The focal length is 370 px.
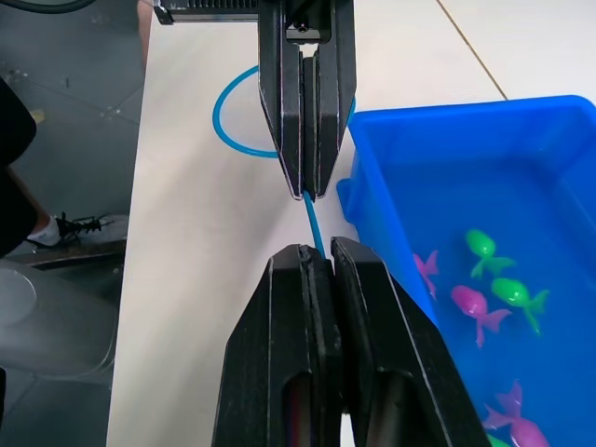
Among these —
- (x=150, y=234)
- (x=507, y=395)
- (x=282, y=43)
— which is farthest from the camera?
(x=150, y=234)

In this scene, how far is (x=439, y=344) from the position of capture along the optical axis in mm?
61

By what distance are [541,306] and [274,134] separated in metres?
0.23

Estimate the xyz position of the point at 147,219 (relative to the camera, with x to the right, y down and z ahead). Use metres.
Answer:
(-0.127, -0.001, 0.307)

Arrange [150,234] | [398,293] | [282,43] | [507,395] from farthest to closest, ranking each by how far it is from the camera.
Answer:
[150,234]
[507,395]
[282,43]
[398,293]

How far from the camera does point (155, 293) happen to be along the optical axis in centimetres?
27.3

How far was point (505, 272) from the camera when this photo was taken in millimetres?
262

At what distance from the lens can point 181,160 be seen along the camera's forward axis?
342 mm

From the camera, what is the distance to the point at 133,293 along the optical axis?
0.27 m

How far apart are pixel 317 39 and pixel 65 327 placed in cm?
38.4

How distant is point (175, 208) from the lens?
0.31m

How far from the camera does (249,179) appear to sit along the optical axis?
1.086 ft

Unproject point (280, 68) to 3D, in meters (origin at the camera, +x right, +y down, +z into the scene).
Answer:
(-0.006, -0.052, 0.124)

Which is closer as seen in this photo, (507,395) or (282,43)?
(282,43)

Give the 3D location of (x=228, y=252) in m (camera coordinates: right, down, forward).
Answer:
(-0.056, 0.026, 0.291)

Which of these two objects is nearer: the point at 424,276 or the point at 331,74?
the point at 331,74

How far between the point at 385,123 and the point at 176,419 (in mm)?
238

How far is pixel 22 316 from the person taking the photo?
1.076 ft

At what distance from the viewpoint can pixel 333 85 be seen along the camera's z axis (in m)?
0.12

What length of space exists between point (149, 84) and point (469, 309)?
0.38 meters

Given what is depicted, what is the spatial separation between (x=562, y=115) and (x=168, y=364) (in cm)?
34.0

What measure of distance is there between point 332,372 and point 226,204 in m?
0.27

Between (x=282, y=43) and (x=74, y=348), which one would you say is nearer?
(x=282, y=43)
